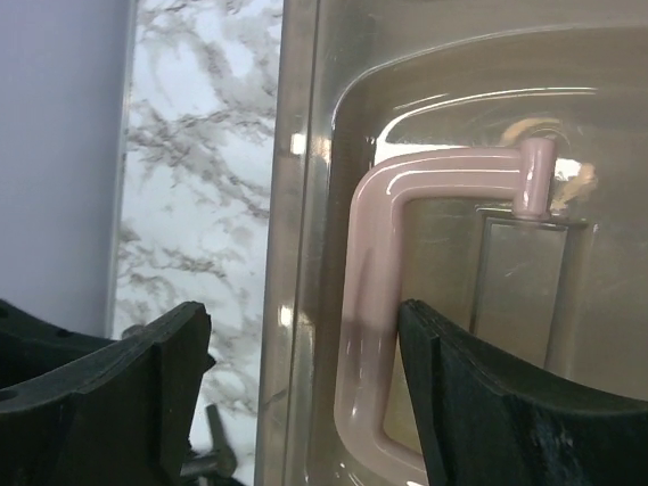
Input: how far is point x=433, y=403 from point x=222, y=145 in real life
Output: Roughly 15.9 in.
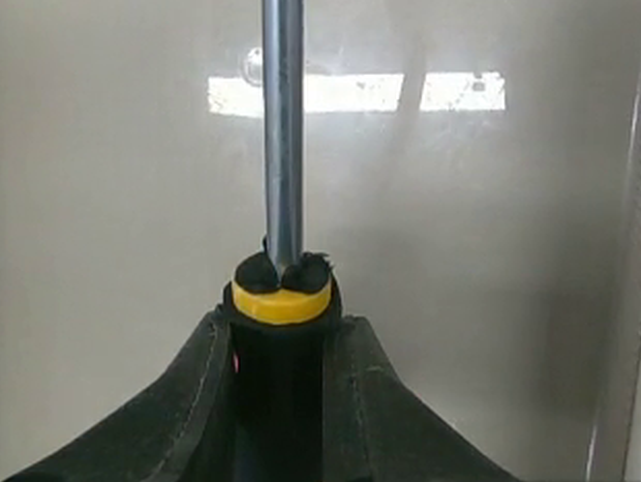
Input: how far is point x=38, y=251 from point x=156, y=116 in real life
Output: Roughly 2.1 in.
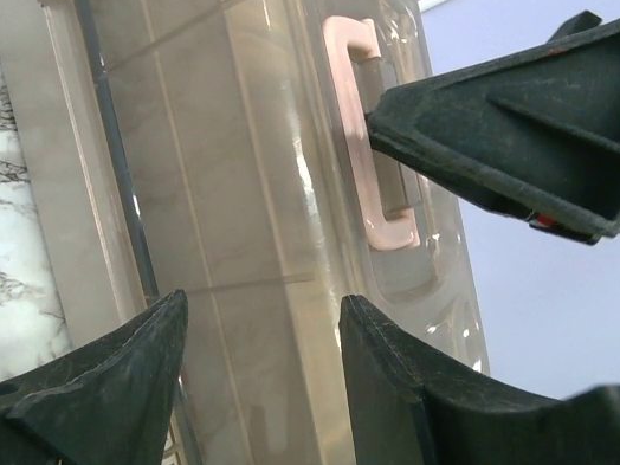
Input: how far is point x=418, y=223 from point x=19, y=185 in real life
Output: Roughly 9.8 in.
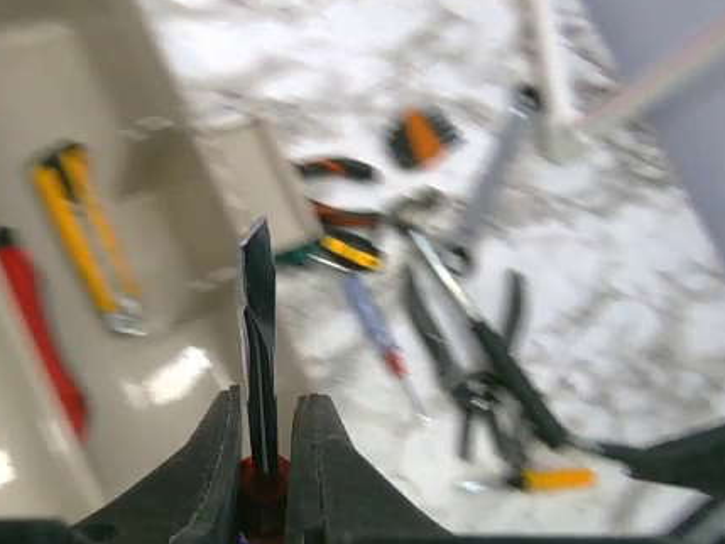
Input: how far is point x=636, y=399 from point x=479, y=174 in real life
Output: Roughly 10.1 in.
